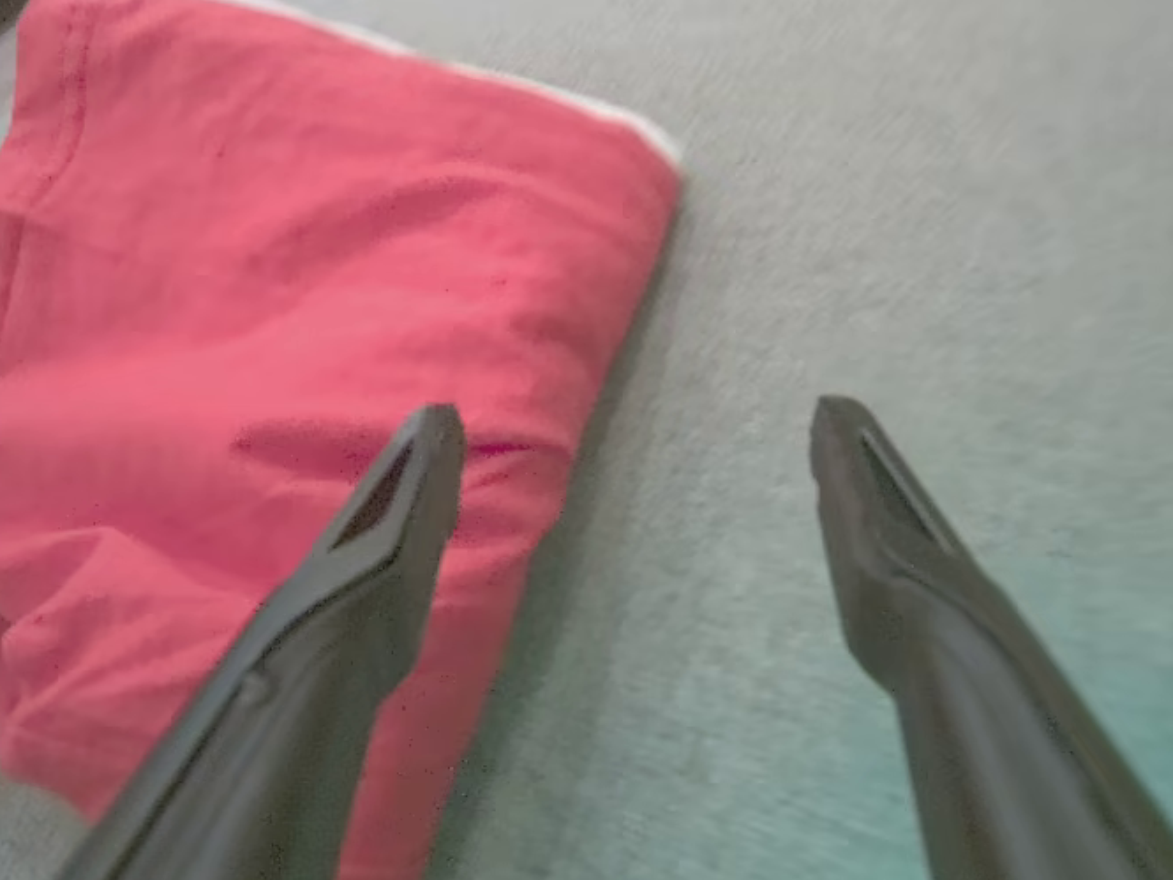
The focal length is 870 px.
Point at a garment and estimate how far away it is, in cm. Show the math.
Location: (297, 233)
Edges: (78, 806), (372, 39)
Apparent size = √((372 − 78)² + (806 − 39)²) = 821 px
Real size ≈ 14.7 cm
Distance from the camera = focal length × real size ÷ apparent size = 870 × 14.7 ÷ 821 = 15.6 cm
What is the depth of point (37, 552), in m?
0.13
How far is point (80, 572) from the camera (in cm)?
12.3
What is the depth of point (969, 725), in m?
0.07
